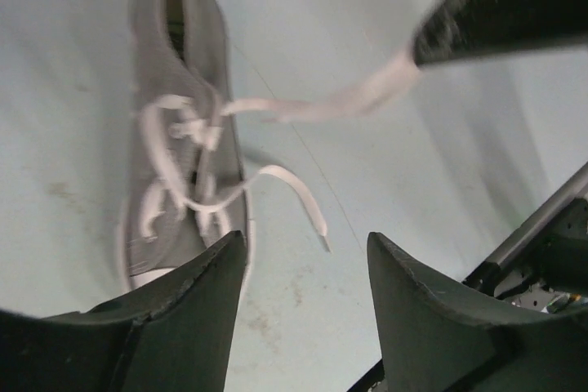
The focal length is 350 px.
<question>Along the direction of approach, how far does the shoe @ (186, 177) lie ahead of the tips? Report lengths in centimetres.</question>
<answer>6 cm.</answer>
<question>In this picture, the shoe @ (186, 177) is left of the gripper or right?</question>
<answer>Left.</answer>
